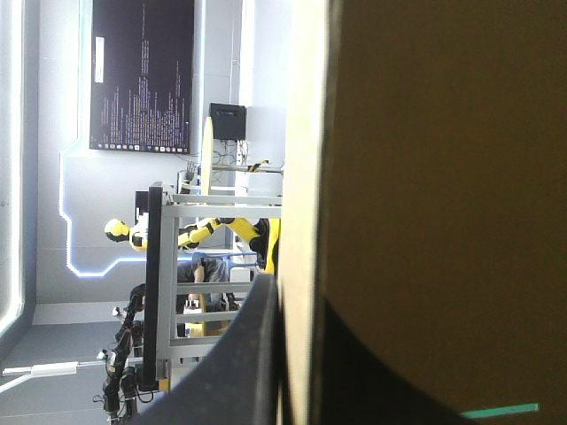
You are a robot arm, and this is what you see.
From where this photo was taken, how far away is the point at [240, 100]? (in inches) 176.0 in
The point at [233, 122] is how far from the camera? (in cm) 428.0 cm
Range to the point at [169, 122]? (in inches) 171.9 in
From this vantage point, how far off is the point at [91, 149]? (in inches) 169.2 in
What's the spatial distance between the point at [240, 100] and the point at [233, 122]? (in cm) 32.2 cm
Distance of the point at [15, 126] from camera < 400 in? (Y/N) Y
